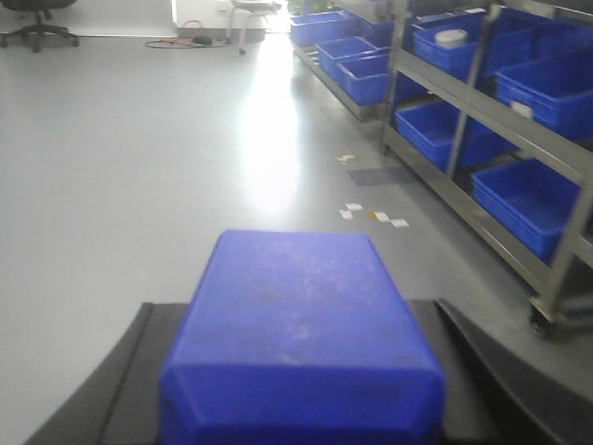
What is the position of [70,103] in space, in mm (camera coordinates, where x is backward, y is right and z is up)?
(-2977, -1430, 758)

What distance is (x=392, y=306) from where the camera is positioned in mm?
88

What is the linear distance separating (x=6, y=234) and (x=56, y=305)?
0.500 m

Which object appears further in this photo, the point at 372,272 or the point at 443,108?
the point at 443,108

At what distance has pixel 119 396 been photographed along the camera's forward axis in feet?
0.258

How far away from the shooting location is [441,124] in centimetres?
241.3

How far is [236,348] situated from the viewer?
7.6 centimetres

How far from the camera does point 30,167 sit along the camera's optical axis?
2.251m

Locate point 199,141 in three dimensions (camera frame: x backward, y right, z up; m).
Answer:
(-2.615, -0.544, 0.455)

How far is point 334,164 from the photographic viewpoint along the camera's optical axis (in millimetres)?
2461

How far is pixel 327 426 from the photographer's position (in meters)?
0.067

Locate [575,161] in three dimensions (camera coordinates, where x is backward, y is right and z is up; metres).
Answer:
(-1.384, 0.810, 0.179)

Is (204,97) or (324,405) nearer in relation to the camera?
(324,405)

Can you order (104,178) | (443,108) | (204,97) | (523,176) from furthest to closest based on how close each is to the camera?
(204,97) → (443,108) → (104,178) → (523,176)

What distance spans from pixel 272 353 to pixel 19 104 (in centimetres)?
340.0

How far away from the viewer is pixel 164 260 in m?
1.740

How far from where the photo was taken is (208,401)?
67 millimetres

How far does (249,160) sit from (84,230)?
902 millimetres

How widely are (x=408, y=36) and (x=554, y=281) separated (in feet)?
4.591

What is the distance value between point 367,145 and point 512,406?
8.747 ft

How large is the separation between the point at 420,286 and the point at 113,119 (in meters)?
2.079

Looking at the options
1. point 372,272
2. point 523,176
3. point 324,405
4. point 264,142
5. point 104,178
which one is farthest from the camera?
point 264,142

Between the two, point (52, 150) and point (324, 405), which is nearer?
point (324, 405)
